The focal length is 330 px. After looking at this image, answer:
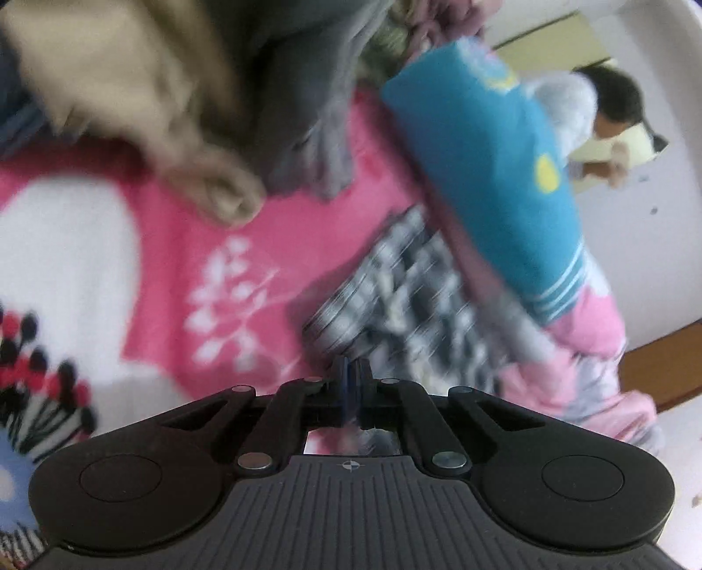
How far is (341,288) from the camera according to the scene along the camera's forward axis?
233mm

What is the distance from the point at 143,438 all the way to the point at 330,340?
0.144 meters

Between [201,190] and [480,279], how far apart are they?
44.8 cm

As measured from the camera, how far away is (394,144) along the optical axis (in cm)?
48.9

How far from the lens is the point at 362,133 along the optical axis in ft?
1.411

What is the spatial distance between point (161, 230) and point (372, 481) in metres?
0.155

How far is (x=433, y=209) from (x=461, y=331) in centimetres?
20.5

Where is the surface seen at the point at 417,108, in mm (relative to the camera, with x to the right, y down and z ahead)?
(89, -248, 404)

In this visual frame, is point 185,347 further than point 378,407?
Yes

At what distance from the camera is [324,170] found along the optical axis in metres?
0.257

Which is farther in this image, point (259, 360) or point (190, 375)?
point (259, 360)

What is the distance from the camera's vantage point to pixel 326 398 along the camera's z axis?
0.325 ft

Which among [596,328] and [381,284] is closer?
[381,284]

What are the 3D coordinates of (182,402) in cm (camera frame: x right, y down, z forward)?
(-8.0, 5.4, 13.1)

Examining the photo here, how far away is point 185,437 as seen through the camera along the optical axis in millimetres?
68

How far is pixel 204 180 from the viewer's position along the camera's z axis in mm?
165

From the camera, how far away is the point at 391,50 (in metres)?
0.471

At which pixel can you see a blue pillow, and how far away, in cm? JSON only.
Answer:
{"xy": [487, 175], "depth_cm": 40.2}
